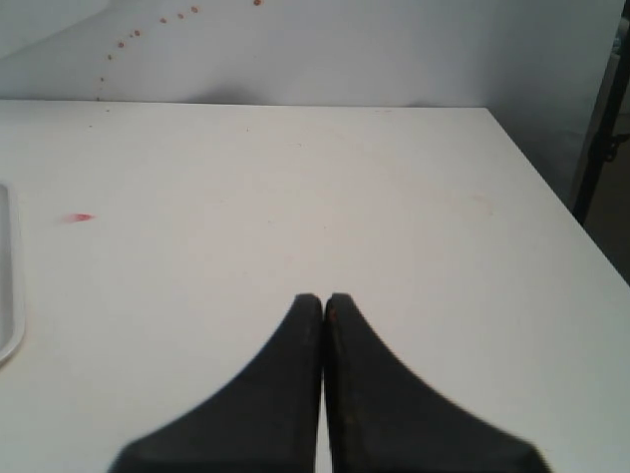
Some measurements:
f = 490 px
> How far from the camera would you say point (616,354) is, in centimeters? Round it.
That's 34 cm.
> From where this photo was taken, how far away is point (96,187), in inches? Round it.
Roughly 20 in.
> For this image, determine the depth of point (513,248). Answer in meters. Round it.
Depth: 0.44 m.
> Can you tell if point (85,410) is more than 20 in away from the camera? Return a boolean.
False
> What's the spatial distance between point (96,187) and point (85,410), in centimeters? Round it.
roughly 28 cm
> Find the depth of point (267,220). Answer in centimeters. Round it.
Looks like 47 cm.
